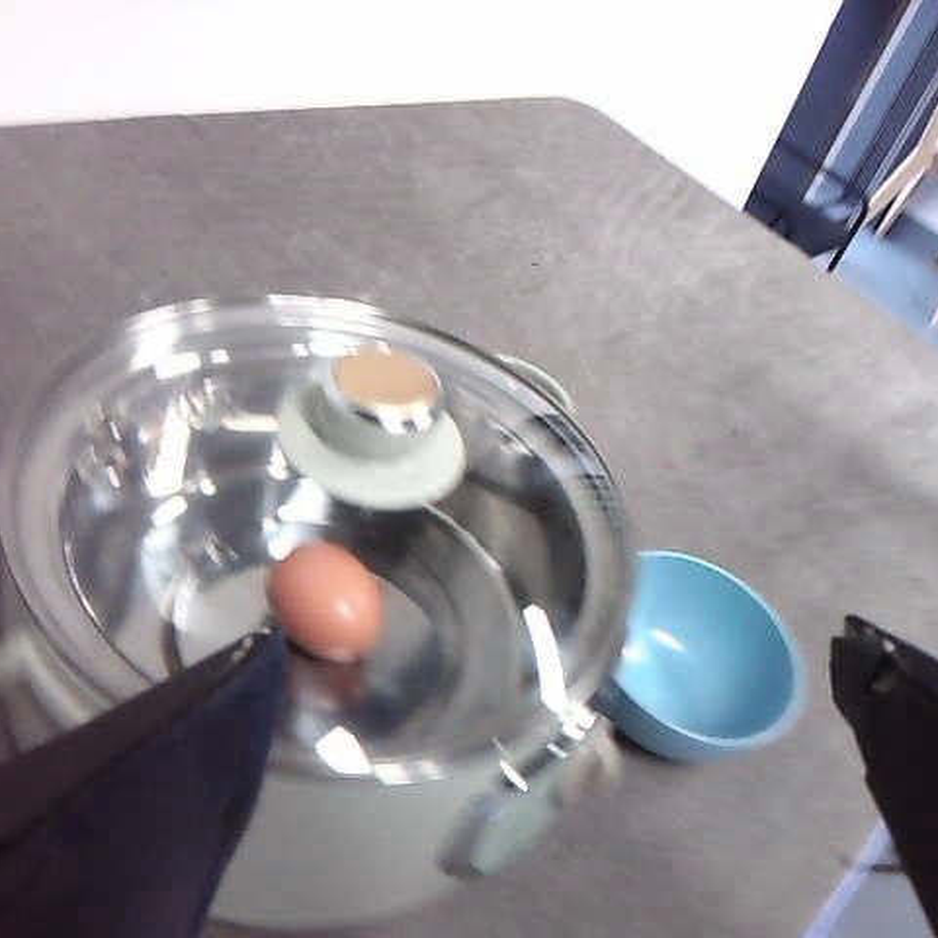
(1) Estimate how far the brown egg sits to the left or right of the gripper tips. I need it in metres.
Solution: left: 0.100 m
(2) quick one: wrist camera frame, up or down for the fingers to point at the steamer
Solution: down
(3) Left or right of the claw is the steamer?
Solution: left
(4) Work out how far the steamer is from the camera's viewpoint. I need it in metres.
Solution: approximately 0.307 m
